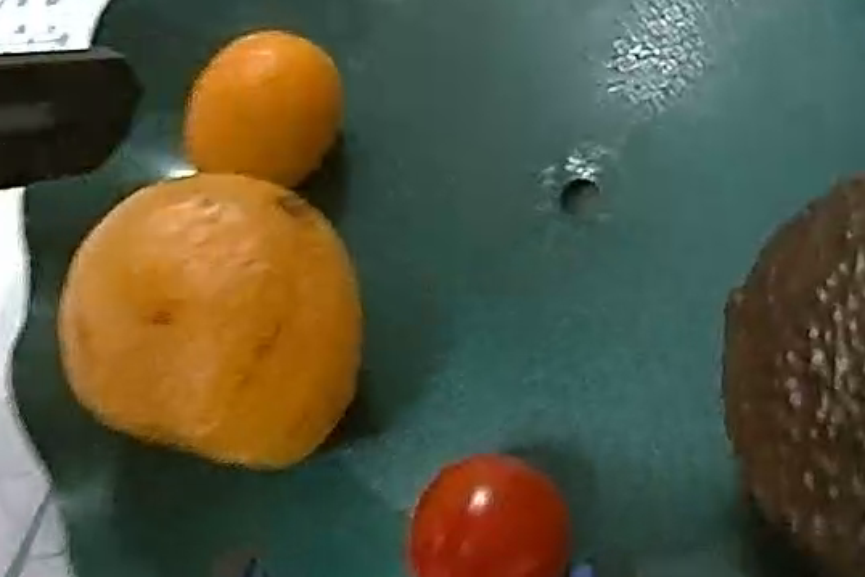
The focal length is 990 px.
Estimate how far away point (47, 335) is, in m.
0.192
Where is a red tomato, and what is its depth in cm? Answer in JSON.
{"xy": [491, 521], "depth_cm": 15.2}
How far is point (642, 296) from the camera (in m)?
0.179
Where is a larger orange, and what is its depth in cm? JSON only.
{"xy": [214, 302], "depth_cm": 15.2}
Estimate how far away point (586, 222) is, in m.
0.187
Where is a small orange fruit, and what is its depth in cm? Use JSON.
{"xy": [267, 100], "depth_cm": 19.1}
